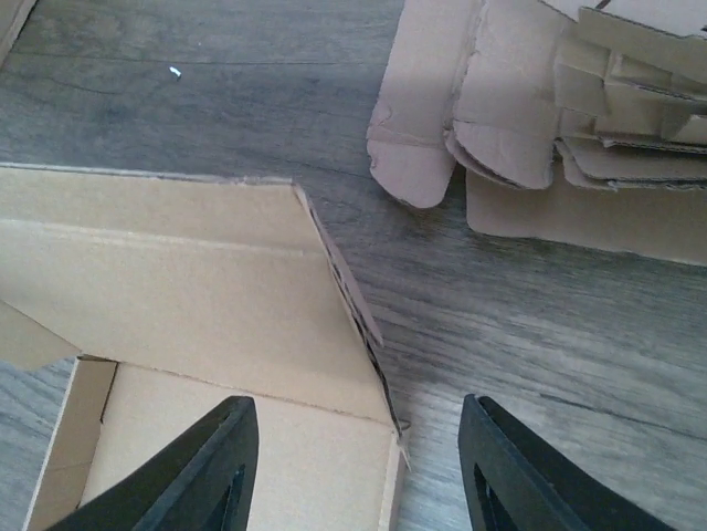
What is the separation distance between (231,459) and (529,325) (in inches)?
7.17

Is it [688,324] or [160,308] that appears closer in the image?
[160,308]

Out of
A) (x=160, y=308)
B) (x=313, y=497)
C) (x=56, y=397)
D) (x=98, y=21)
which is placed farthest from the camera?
(x=98, y=21)

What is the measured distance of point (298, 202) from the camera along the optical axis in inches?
3.73

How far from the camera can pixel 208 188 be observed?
98 mm

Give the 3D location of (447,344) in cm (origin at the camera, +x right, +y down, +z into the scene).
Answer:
(5.2, 4.3, 23.3)

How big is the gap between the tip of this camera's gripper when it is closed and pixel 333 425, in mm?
154

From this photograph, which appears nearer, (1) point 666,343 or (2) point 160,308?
(2) point 160,308

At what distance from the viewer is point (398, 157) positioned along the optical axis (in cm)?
25.7

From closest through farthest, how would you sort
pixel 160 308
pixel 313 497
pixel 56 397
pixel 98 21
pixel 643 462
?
pixel 160 308
pixel 643 462
pixel 313 497
pixel 56 397
pixel 98 21

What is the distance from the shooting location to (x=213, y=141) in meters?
0.311

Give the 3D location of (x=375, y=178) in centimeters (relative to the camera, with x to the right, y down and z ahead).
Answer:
(1.4, -5.0, 24.8)

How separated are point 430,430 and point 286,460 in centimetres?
8.2

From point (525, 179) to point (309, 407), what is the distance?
0.167 metres

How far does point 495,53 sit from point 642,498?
0.243 meters

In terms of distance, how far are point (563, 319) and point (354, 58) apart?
8.47 inches

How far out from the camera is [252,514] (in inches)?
9.37

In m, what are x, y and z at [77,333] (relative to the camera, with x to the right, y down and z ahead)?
(-0.146, 0.036, 0.228)

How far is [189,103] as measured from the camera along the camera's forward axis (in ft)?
1.073

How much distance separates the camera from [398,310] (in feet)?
0.803

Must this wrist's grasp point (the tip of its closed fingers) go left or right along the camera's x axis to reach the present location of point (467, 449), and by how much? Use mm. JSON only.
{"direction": "right", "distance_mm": 25}

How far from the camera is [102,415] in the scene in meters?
0.279

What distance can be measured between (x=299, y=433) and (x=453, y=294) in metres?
0.116

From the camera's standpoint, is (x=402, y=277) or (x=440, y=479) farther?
(x=402, y=277)

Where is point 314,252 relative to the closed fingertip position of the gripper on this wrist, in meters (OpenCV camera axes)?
(-0.011, -0.038, 0.014)

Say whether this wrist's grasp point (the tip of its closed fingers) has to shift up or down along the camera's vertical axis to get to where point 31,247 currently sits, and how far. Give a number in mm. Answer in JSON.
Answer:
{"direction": "up", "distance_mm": 41}

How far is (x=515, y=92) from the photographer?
0.245m
